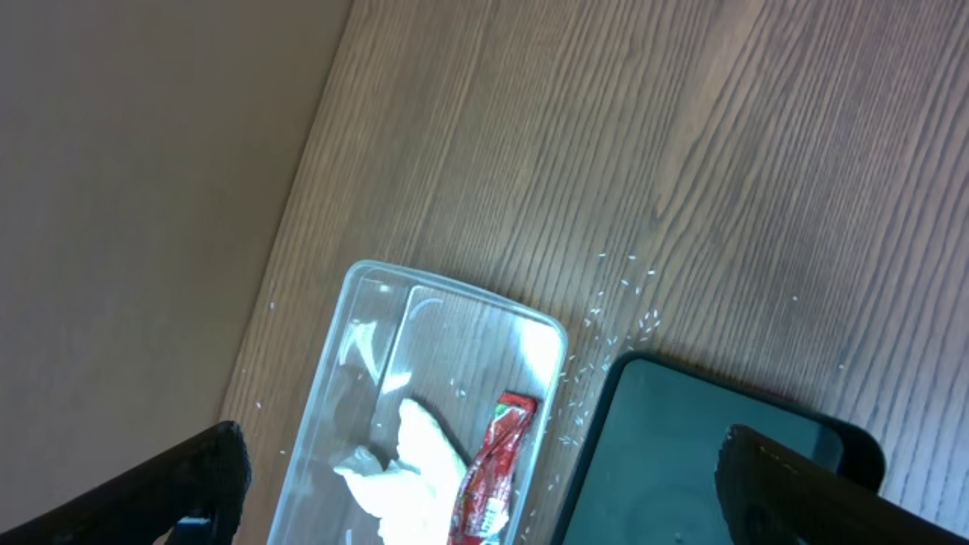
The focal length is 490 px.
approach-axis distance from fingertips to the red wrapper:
21 centimetres.
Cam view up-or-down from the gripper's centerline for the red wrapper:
Down.
